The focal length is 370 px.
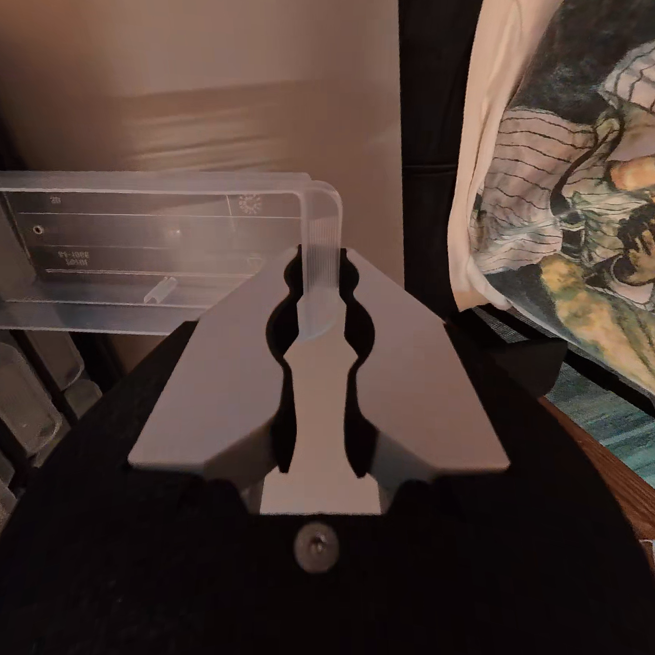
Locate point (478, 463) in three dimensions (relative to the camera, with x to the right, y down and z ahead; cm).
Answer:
(2.6, 2.3, 6.8)

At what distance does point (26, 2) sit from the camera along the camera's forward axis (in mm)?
163

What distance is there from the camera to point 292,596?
0.049 meters

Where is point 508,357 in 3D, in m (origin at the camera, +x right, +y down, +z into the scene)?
(0.214, 0.032, 0.456)

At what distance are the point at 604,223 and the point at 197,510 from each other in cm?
31.4

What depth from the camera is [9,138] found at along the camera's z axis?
189 millimetres

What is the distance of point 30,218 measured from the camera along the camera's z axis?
154 millimetres

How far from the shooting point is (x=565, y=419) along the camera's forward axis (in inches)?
34.33

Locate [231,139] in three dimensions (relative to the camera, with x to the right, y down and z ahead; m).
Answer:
(-0.060, -0.118, 0.220)

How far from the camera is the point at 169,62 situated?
0.191 metres

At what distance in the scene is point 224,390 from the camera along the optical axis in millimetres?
79

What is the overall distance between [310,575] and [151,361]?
0.182 ft

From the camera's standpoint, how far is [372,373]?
0.083 m

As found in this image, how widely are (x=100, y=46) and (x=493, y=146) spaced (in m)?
0.291

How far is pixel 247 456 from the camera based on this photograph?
70mm

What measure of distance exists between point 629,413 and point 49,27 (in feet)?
8.926
